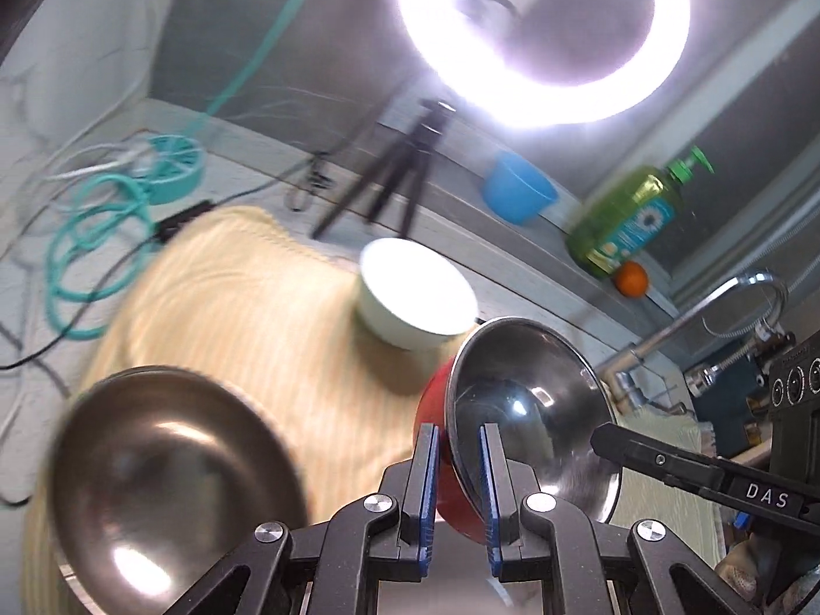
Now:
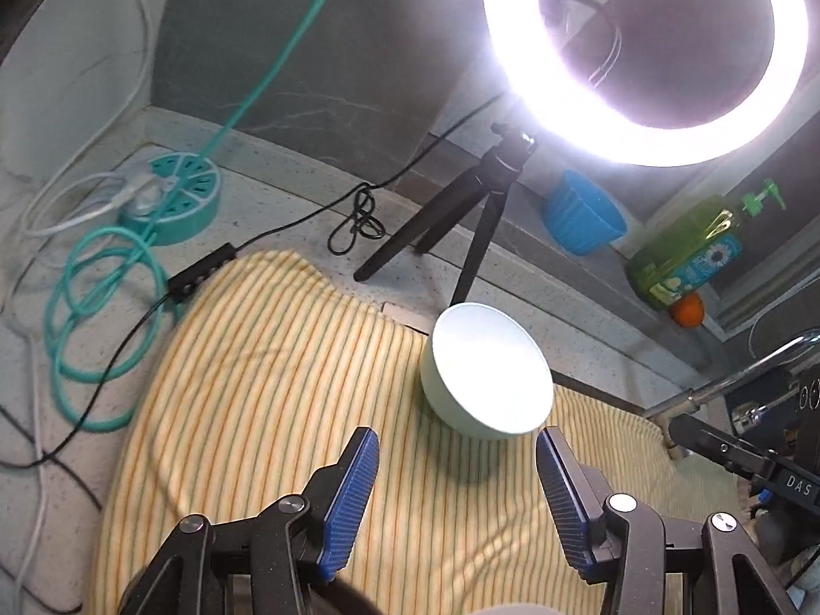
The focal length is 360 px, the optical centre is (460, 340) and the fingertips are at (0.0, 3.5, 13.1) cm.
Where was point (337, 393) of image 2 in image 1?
[285, 308]
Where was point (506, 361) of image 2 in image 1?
[430, 284]
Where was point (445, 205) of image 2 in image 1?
[381, 167]
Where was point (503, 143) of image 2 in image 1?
[430, 114]
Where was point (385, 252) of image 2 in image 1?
[336, 215]
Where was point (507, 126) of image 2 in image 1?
[429, 99]
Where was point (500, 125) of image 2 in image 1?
[428, 100]
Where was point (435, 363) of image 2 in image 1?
[363, 275]
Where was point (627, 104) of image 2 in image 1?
[524, 62]
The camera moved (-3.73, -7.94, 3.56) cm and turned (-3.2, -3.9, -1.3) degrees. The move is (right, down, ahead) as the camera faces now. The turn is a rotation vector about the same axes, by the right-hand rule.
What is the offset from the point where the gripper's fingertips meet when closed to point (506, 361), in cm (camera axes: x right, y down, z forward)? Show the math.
In image 1: (430, 284)
Lens distortion: small
Without the rotation = (430, 284) rotated by (3.2, 3.9, 1.3) degrees = (456, 263)
Parallax in y = 263 - 361 = -98 px
Pixels from centre = 263 - 340 = -77 px
Depth = (focal length · move down - pixels from centre · move ahead) / parallax = (360 · (-7.94) - (-77) · 3.56) / (-98) = (-2858.4 - (-274.12)) / (-98) = -2584.28 / (-98) = 26.4 cm
Right of the camera = (x - centre x) · depth / focal length = (506 - 460) · 26.4 / 360 = 3.4 cm
Down from the camera = (y - centre y) · depth / focal length = (361 - 340) · 26.4 / 360 = 1.5 cm
From the fingertips = (right, down, depth) - fingertips = (3.4, 1.5, 26.4) - (0.0, 3.5, 13.1) = (3.4, -2.0, 13.3) cm
If I closed now, would that point be between the fingertips? no
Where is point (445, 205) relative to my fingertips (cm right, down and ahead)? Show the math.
In image 1: (381, 167)
Lens distortion: too large to triangulate
Depth by eye ≈ 26.9 cm
Right of the camera ≈ -1.2 cm
Down from the camera ≈ -10.6 cm
From the fingertips = (right, down, depth) - fingertips = (-1.2, -10.6, 26.9) - (0.0, 3.5, 13.1) = (-1.2, -14.1, 13.8) cm
If I closed now, would that point be between the fingertips? no
